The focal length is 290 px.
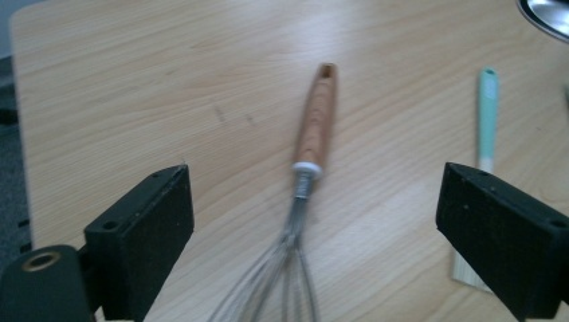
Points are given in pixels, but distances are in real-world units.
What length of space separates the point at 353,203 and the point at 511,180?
11.7 centimetres

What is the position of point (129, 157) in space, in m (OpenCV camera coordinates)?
(-0.119, -0.002, 0.223)

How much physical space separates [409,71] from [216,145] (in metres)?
0.19

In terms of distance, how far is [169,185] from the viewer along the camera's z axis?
0.08 m

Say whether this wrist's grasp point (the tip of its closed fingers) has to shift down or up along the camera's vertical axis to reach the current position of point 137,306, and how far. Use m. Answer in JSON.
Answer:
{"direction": "down", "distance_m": 0.026}

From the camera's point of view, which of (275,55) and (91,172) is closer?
(91,172)

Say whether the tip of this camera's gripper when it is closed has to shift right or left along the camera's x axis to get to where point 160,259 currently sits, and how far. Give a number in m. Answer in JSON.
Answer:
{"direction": "left", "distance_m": 0.043}

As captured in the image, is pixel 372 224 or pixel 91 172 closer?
pixel 372 224

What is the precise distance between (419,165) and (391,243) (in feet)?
0.22

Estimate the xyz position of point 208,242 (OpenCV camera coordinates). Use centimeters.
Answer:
(-4.8, 5.3, 18.6)

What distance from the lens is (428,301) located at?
16.5 centimetres

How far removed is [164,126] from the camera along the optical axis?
0.784ft

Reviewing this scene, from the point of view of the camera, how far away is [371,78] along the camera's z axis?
0.876 ft

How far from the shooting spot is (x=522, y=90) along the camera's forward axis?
0.26 meters

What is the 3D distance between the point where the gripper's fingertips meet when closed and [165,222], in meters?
0.06

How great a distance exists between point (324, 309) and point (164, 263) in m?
0.12

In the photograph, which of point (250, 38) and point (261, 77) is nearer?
point (261, 77)

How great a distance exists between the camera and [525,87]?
25.7 centimetres

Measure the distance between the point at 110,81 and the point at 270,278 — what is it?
233mm

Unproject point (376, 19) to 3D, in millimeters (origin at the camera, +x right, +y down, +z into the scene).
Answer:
(102, -155, 318)

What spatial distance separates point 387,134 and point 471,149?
0.210 feet

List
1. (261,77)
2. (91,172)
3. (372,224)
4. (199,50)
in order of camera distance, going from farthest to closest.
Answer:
(199,50)
(261,77)
(91,172)
(372,224)

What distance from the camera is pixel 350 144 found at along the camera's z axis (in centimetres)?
22.6

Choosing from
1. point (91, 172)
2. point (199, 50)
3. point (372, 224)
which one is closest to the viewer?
point (372, 224)

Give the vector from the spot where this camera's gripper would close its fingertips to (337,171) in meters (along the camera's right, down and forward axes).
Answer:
(0.029, 0.001, 0.101)

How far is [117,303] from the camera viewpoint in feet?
0.21

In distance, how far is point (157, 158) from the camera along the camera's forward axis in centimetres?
22.2
